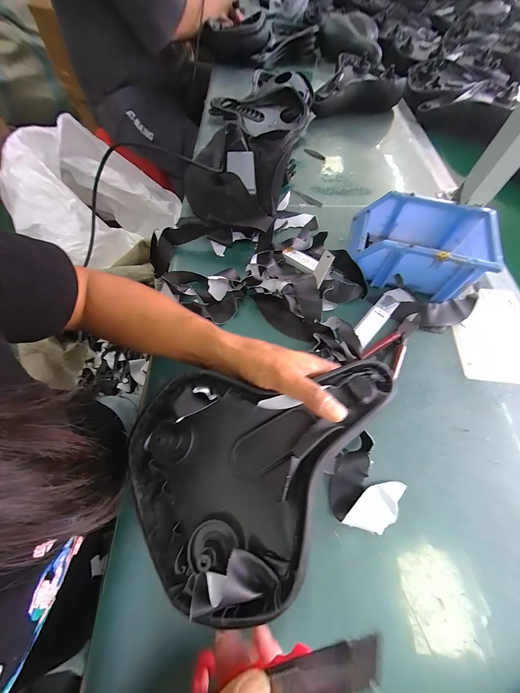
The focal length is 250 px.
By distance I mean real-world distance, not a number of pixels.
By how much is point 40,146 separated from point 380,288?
1.301m

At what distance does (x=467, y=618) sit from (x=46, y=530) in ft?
1.118

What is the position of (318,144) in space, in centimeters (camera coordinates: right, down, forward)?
(16.3, -56.3, 70.2)

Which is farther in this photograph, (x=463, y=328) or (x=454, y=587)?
(x=463, y=328)

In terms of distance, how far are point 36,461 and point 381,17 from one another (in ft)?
5.483

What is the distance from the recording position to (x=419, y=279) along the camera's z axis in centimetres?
35.6

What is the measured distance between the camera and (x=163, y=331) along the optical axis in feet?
0.844

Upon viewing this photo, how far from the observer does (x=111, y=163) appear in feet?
3.603

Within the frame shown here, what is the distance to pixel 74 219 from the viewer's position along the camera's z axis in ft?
2.844

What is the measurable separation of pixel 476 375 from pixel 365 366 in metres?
0.197

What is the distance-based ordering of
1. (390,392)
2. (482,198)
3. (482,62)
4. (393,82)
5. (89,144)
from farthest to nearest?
1. (89,144)
2. (482,62)
3. (393,82)
4. (482,198)
5. (390,392)

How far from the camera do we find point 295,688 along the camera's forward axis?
0.453ft

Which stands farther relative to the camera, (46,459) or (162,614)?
(162,614)

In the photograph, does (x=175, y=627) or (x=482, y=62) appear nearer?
(x=175, y=627)

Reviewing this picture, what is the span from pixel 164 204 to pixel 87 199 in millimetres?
425

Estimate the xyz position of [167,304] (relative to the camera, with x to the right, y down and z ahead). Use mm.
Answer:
(-102, -46, 276)

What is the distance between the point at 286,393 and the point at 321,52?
137.2cm

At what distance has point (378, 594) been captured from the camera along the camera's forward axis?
0.748 ft

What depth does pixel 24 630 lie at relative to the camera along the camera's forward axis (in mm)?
148

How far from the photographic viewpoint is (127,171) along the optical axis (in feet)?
3.536

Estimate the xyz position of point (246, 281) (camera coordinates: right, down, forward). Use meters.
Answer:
(-0.019, -0.091, 0.354)

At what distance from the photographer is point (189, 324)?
0.254 meters

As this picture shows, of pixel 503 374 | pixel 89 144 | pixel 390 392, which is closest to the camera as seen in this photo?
pixel 390 392
